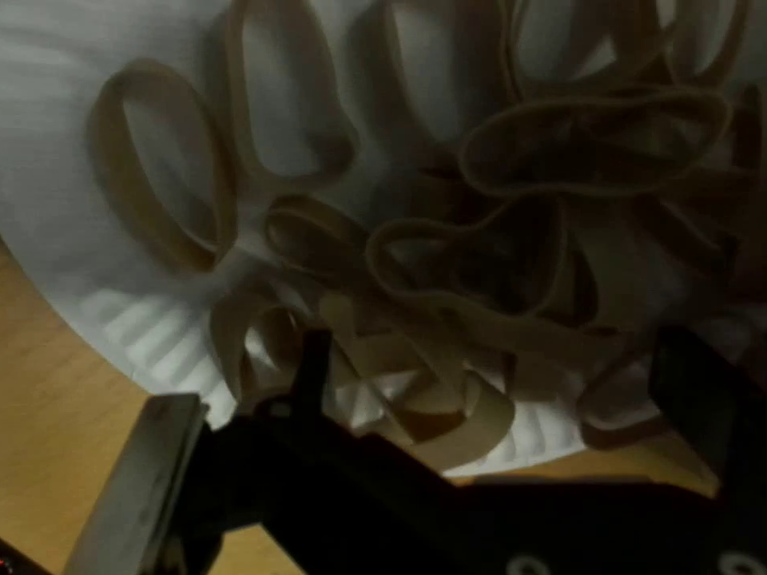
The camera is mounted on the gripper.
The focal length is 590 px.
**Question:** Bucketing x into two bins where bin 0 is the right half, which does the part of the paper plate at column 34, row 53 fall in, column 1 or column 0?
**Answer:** column 1

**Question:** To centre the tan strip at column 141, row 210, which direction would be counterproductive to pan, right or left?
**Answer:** right

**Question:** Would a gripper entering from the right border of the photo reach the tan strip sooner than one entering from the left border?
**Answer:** no

